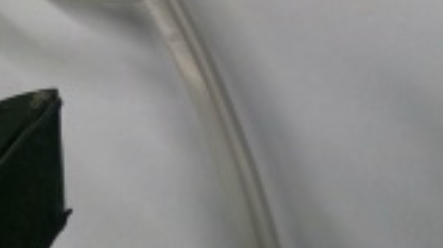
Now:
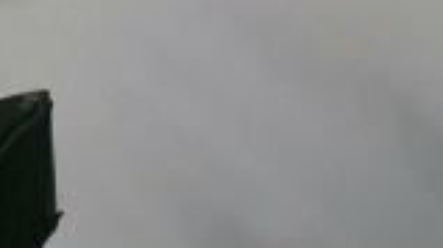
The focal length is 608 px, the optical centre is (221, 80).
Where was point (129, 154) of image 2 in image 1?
[65, 103]
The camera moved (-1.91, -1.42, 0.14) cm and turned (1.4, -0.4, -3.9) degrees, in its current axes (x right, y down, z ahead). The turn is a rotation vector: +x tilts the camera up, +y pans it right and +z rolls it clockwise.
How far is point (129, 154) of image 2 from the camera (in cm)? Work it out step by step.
Match in image 1: (65, 103)
Lens distortion: small
Without the rotation = (65, 103) rotated by (-1.4, 0.4, 3.9) degrees = (68, 107)
Disparity in x = 68 - 129 = -61 px
Pixels from centre = 68 - 221 = -153 px
Depth = (focal length * move right - pixels from centre * move ahead) / disparity = (608 * (-1.91) - (-153) * 0.14) / (-61) = (-1161.28 - (-21.42)) / (-61) = -1139.86 / (-61) = 18.7 cm
